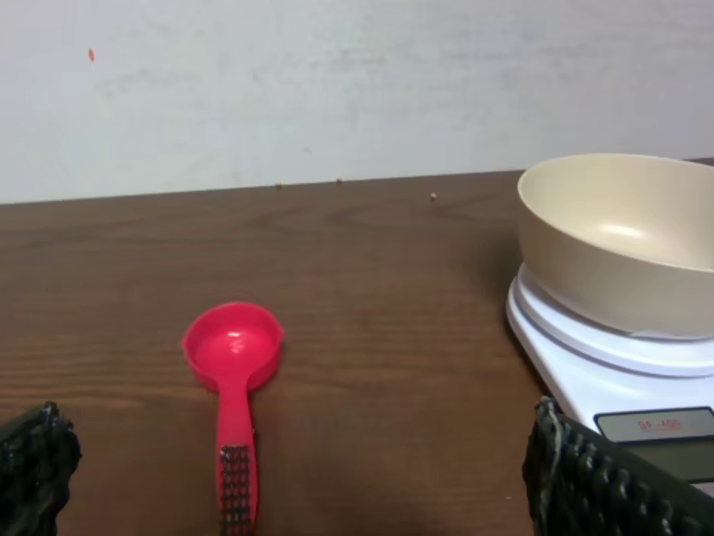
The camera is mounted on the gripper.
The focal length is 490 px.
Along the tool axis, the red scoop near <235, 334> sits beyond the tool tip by 0.215 m.
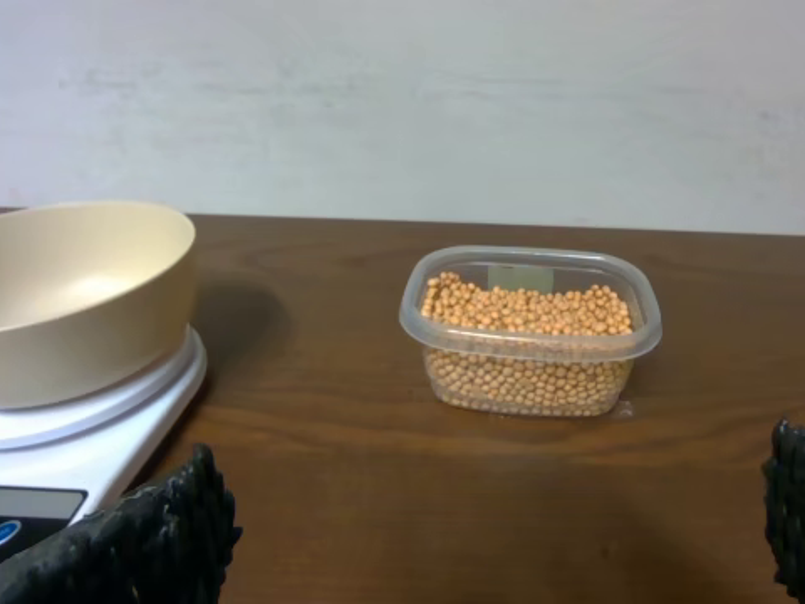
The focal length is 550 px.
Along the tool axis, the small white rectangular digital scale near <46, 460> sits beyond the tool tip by 0.149 m.
